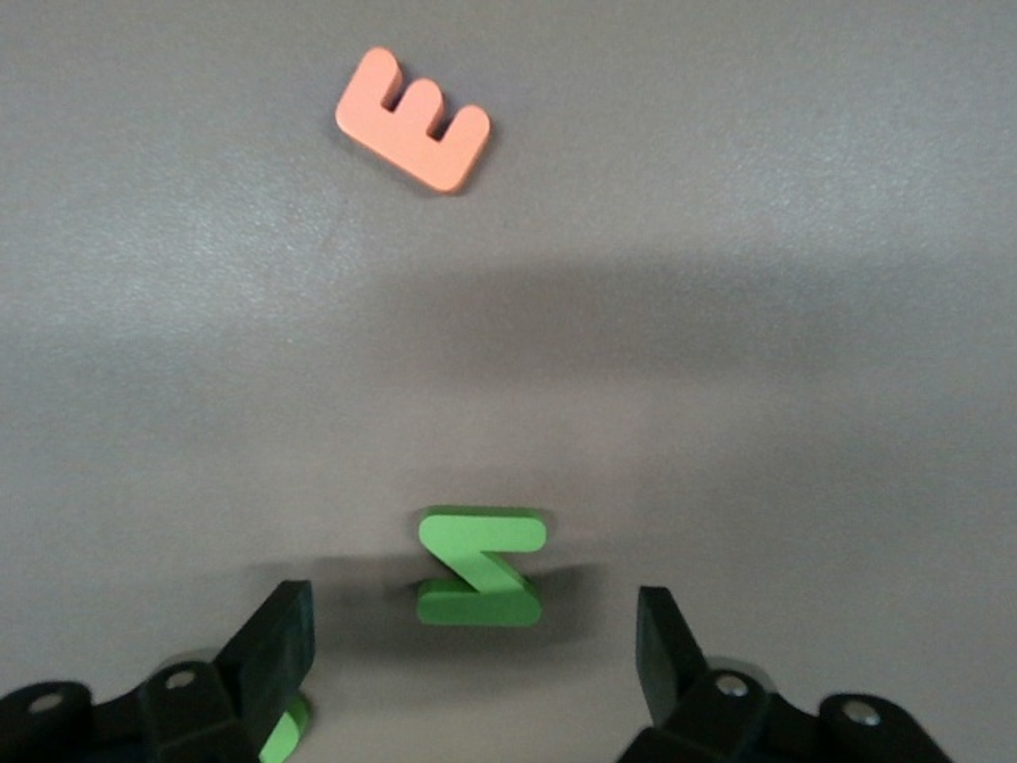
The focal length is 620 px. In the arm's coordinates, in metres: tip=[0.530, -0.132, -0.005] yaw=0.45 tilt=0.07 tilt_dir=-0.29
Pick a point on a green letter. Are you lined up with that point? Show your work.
Green letter: pixel (464, 536)
Where the gripper would land: (474, 621)
Gap right in the picture: about -0.002 m
Gap up in the picture: about 0.025 m
Picture right, in the arm's axes = (cos(yaw), sin(yaw)) = (cos(0.45), sin(0.45)) = (0.900, 0.435)
Picture up, in the arm's axes = (-sin(yaw), cos(yaw)) = (-0.435, 0.900)
Move = gap right * picture right + gap up * picture up = -0.002 * (0.900, 0.435) + 0.025 * (-0.435, 0.900) = (-0.013, 0.022) m
Goal = tip + move = (0.530, -0.132) + (-0.013, 0.022) = (0.517, -0.110) m
Distance to move = sqrt((-0.013)^2 + 0.022^2) = 0.026 m
Lined up (within 0.02 m)? 0.026 >= 0.02, so no
